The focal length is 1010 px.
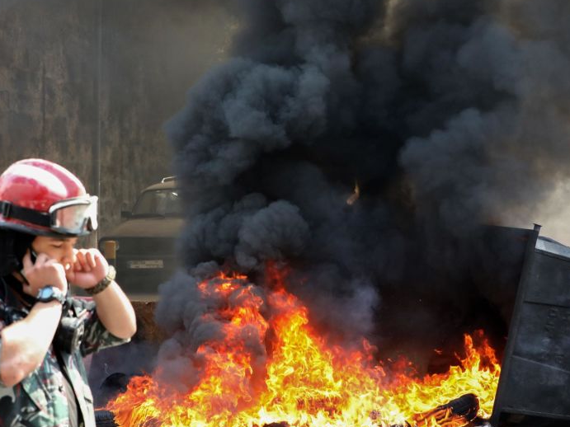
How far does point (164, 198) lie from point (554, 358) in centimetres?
854

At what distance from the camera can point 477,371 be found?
8827 mm

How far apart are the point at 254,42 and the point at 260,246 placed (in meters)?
2.57

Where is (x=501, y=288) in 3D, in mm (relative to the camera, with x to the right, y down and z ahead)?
(1867, 650, 8680)

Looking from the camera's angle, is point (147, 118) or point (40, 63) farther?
point (147, 118)

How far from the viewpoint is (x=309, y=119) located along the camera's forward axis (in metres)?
9.36

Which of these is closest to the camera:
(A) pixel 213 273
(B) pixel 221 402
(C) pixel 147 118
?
(B) pixel 221 402

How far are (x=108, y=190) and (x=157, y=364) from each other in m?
14.7

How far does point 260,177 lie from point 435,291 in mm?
1979

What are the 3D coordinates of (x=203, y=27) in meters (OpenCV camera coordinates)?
(-1.09, -2.49, 13.54)

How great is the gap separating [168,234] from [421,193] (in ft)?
17.3

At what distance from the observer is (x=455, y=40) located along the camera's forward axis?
9883 millimetres

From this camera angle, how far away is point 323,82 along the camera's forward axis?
9.38 m

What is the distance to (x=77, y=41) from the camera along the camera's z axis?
65.6ft

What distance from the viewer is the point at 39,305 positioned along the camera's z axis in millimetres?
2556

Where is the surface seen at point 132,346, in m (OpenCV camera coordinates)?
(-1.47, 1.28, 9.79)

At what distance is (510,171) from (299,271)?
2286mm

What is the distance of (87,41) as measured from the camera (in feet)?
66.1

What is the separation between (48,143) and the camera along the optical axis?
19617 mm

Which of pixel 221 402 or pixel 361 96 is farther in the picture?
pixel 361 96

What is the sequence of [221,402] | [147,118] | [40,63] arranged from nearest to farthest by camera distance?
1. [221,402]
2. [40,63]
3. [147,118]

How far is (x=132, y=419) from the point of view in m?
7.66

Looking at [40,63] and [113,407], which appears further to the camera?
[40,63]
